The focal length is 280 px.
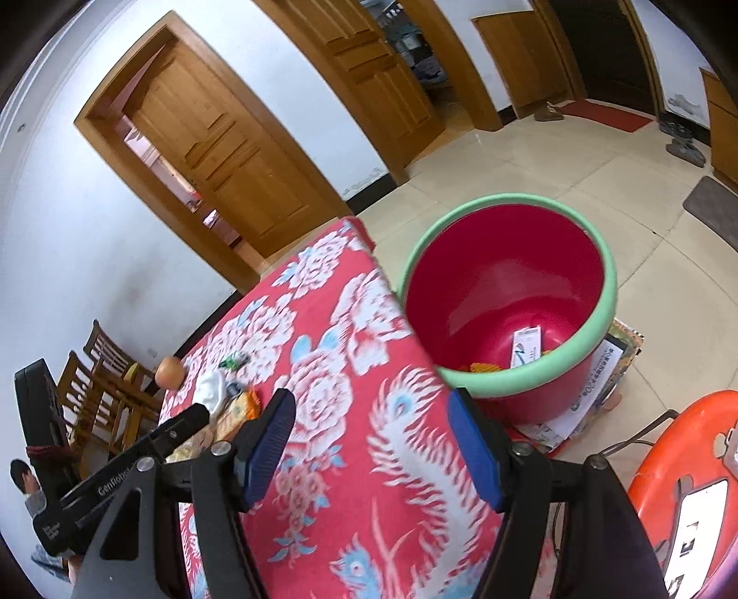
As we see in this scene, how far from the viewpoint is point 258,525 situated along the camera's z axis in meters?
0.195

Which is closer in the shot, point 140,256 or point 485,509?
point 485,509

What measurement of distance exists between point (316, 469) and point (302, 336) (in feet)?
0.530

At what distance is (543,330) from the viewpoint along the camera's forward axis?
1.349 feet

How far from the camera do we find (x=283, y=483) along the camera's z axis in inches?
8.38

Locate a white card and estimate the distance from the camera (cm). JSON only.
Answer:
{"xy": [526, 346], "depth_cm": 40.4}

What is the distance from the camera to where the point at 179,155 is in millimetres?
1493

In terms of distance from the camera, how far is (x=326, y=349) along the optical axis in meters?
0.289

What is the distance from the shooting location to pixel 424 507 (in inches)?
5.79

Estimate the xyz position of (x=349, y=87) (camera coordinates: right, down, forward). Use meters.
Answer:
(-0.129, -1.453, 1.314)

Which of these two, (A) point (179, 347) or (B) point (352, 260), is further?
(A) point (179, 347)

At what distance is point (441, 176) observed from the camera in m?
1.547

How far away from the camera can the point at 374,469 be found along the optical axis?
18.2 cm

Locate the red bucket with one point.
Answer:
(613, 286)

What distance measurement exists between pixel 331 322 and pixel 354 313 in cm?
2.9

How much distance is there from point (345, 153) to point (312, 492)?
1.773m

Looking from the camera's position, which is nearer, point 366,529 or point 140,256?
point 366,529

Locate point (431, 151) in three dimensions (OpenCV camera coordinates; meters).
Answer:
(0.471, -1.310, 1.874)

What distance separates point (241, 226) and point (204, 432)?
2168mm
